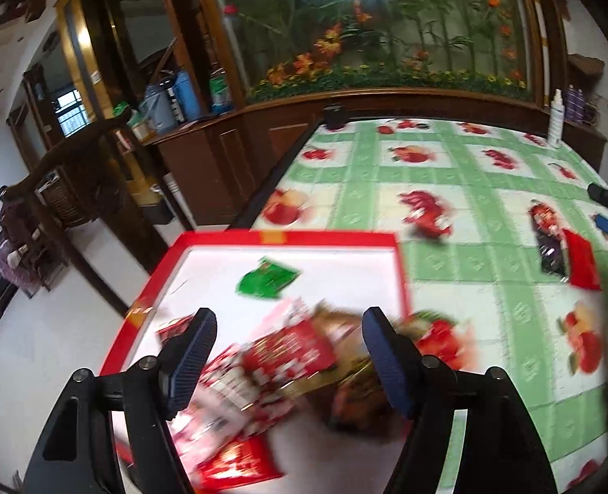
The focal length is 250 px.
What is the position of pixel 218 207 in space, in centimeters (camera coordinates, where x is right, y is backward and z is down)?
(-57.8, -163.6, -26.5)

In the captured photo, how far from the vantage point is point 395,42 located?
92.5cm

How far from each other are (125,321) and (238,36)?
152.7 centimetres

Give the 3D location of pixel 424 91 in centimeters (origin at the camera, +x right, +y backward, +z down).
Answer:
(61.9, -99.8, -77.3)

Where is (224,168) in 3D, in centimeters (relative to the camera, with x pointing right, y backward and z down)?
(-47.8, -144.1, -48.2)

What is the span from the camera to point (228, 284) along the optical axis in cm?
26.1

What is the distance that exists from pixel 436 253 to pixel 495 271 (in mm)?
76

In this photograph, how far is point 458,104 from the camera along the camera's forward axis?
978mm

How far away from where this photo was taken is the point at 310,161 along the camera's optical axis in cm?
48.8

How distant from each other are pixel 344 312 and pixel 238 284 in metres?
0.132

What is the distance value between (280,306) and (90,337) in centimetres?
177.9

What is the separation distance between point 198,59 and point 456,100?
4.878 feet

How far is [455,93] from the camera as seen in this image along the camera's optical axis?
95.0cm

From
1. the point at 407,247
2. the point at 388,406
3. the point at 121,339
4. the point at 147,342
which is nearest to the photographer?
the point at 388,406

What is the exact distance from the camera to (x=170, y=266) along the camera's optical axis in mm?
275

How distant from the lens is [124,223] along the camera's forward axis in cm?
51.0

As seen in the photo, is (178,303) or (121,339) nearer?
(121,339)

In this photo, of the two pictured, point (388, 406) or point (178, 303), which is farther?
point (178, 303)

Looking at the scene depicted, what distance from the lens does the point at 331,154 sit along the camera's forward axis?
0.495 meters

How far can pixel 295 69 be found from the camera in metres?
1.123

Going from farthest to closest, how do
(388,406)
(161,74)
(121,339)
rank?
(161,74), (121,339), (388,406)

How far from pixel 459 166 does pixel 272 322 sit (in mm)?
415

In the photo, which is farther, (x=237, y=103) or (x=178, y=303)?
(x=237, y=103)
